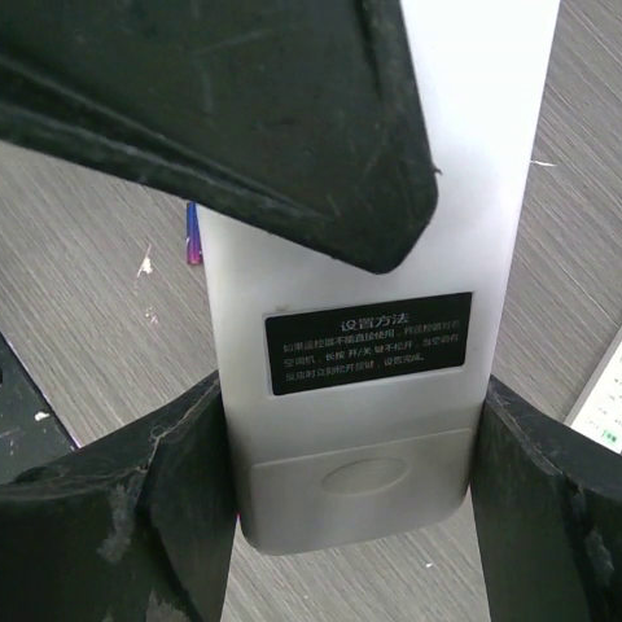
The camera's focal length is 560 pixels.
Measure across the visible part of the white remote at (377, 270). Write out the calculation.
Real span ≈ 5.2 cm
Opposite edges: (202, 238), (504, 294)
Span in the image = √((504 - 202)² + (294 - 238)²) = 307 px
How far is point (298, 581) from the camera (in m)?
0.343
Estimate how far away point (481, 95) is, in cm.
8.0
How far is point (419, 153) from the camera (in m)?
0.070
